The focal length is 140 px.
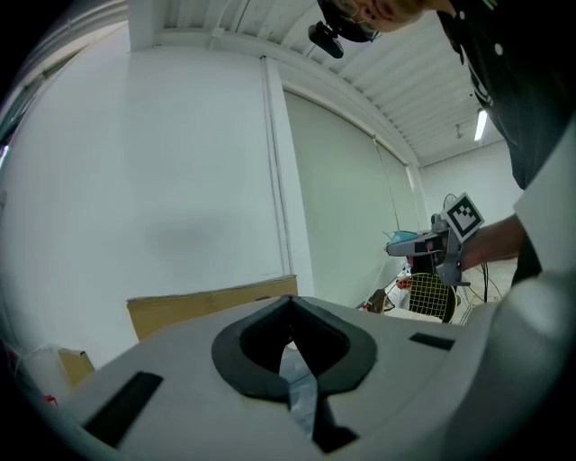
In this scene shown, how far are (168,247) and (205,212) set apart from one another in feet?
0.56

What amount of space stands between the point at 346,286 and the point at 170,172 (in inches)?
47.83

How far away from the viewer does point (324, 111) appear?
1.14 metres

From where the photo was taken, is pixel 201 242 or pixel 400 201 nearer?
pixel 201 242

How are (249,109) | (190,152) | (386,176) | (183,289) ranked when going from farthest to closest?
1. (386,176)
2. (249,109)
3. (190,152)
4. (183,289)

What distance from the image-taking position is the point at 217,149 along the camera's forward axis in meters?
0.47

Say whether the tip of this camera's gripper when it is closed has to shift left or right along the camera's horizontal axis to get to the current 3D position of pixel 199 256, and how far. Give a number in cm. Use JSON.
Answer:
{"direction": "left", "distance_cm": 30.4}

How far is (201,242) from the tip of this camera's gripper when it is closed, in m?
0.43

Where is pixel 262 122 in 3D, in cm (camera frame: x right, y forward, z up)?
(-13.3, 59.2, 56.5)

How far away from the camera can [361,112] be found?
4.366 ft

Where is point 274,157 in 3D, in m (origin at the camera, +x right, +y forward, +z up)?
(-0.064, 0.588, 0.343)

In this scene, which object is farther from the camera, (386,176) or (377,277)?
(386,176)

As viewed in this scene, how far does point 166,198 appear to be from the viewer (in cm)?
36.6

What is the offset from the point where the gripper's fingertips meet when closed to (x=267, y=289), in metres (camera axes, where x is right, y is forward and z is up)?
(-0.083, 0.369, -0.166)

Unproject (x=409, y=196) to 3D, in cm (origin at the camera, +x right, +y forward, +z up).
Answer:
(248.9, 220.8, 69.3)

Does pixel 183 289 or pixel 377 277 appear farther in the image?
pixel 377 277

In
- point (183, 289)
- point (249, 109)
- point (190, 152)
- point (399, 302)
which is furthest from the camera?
point (399, 302)

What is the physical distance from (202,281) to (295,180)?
1.827ft

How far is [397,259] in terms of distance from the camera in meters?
1.52

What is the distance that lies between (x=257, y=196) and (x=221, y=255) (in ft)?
0.87

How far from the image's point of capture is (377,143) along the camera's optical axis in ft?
5.72

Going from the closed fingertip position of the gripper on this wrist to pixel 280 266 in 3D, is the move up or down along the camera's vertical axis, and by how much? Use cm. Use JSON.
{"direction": "down", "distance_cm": 9.2}

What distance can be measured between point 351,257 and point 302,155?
0.85 meters

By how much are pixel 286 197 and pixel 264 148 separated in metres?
0.27

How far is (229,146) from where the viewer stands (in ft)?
1.63

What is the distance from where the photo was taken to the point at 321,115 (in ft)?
3.62

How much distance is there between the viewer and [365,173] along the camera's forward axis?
4.314 ft
